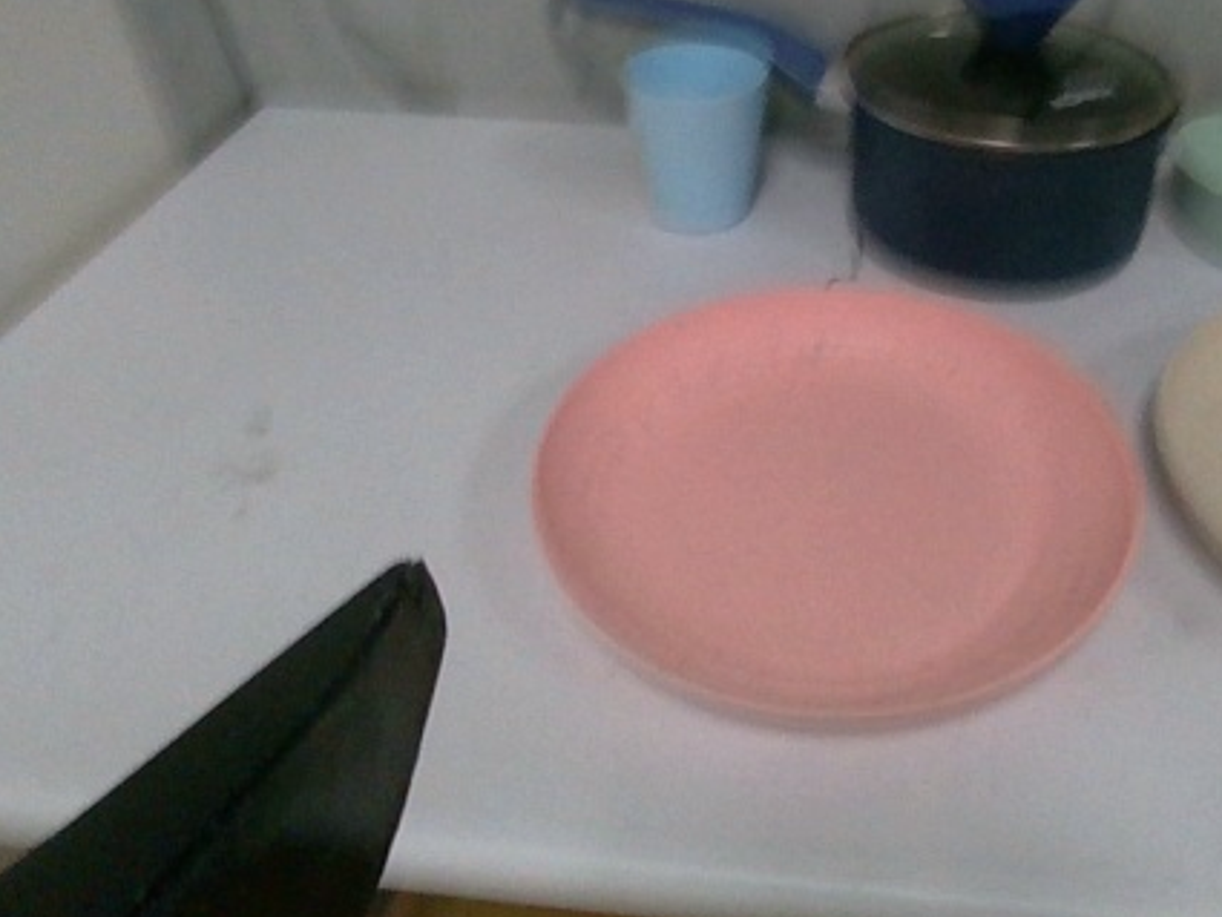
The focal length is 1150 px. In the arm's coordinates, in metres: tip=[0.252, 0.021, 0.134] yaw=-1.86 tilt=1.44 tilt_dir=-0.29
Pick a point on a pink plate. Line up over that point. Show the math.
Pink plate: at (835, 498)
Going straight down, the gripper lands: below the picture
Error right in the picture ~ 0.016 m
Error up in the picture ~ 0.256 m
Picture right, in the arm's axes = (cos(yaw), sin(yaw)) = (cos(-1.86), sin(-1.86)) = (-0.285, -0.958)
Picture up, in the arm's axes = (-sin(yaw), cos(yaw)) = (0.958, -0.285)
Move = error right * picture right + error up * picture up = 0.016 * (-0.285, -0.958) + 0.256 * (0.958, -0.285) = (0.241, -0.088) m
Goal = tip + move = (0.252, 0.021) + (0.241, -0.088) = (0.493, -0.067) m
Length of the move = sqrt(0.241**2 + (-0.088)**2) = 0.257 m
Lined up already (within 0.02 m)? 0.257 >= 0.02, so no
